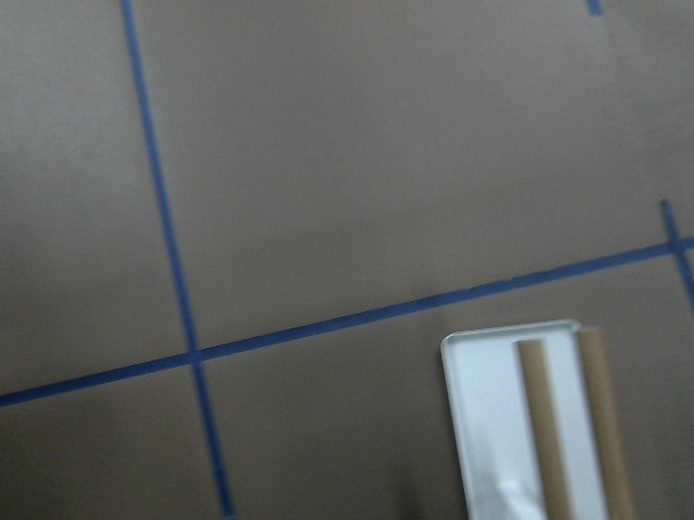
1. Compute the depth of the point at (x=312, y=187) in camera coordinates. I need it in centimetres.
42.8 cm
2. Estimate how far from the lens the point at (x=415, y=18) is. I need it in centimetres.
43.8 cm
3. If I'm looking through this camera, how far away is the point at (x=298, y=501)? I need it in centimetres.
40.0 cm
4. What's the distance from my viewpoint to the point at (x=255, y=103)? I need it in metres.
0.443 m
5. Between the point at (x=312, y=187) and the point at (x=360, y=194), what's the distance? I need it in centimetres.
4.1 cm
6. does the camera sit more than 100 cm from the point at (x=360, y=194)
no
